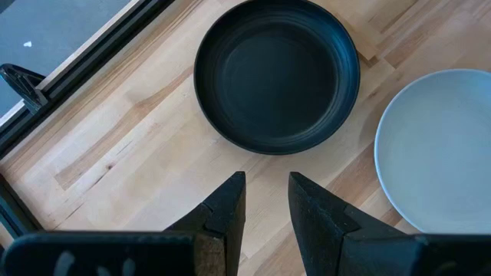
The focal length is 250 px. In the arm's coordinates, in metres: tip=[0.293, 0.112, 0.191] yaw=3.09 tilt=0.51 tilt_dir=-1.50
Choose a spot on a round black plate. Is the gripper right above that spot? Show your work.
Round black plate: pixel (277, 73)
Spot straight below the gripper: (266, 180)
Offset right in the picture: about 0.015 m
Offset up in the picture: about 0.135 m
Picture right, in the arm's axes = (cos(yaw), sin(yaw)) = (cos(3.09), sin(3.09)) = (-0.999, 0.052)
Picture up, in the arm's axes = (-sin(yaw), cos(yaw)) = (-0.052, -0.999)
Move = offset right * picture right + offset up * picture up = 0.015 * (-0.999, 0.052) + 0.135 * (-0.052, -0.999) = (-0.022, -0.134) m
New position = tip + move = (0.293, 0.112) + (-0.022, -0.134) = (0.271, -0.022) m
Distance to move = sqrt((-0.022)^2 + (-0.134)^2) = 0.136 m
Lined up (within 0.02 m)? 0.136 >= 0.02, so no
